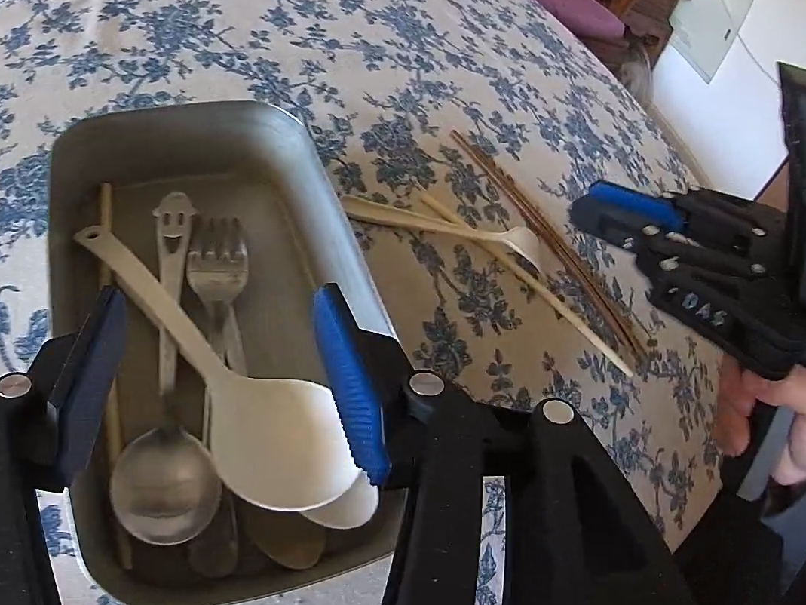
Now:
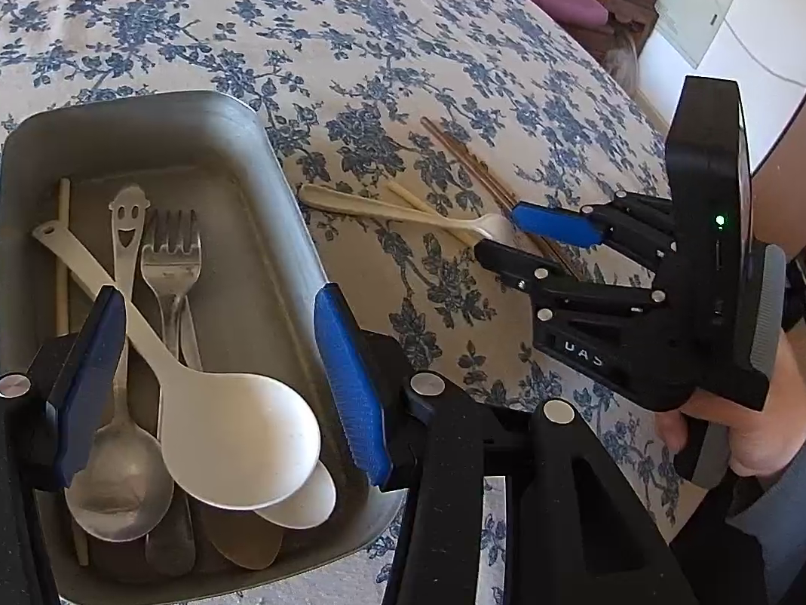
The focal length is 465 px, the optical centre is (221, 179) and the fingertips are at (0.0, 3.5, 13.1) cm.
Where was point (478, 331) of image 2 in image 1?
[505, 340]
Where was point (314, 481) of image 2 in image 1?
[358, 483]
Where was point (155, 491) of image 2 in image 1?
[203, 495]
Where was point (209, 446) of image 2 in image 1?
[256, 450]
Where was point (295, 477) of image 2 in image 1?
[341, 480]
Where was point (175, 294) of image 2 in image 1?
[221, 301]
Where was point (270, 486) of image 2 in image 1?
[316, 488]
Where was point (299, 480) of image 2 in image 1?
[346, 482]
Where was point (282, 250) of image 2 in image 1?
[325, 258]
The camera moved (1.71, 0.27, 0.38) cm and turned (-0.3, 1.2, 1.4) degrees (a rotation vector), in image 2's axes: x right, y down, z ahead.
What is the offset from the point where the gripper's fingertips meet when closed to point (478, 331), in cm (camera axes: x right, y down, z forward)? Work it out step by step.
In image 1: (505, 340)
Lens distortion: too large to triangulate
Estimated depth ≈ 20.7 cm
Right of the camera ≈ 13.5 cm
Down from the camera ≈ 7.9 cm
Offset = (right, down, depth) − fingertips = (13.5, 7.9, 20.7) − (0.0, 3.5, 13.1) = (13.5, 4.4, 7.6) cm
Between the fingers? no
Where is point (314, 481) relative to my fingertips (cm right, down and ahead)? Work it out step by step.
In image 1: (358, 483)
Lens distortion: too large to triangulate
Estimated depth ≈ 13.6 cm
Right of the camera ≈ 3.3 cm
Down from the camera ≈ 10.6 cm
Offset = (right, down, depth) − fingertips = (3.3, 10.6, 13.6) − (0.0, 3.5, 13.1) = (3.3, 7.1, 0.5) cm
Between the fingers? no
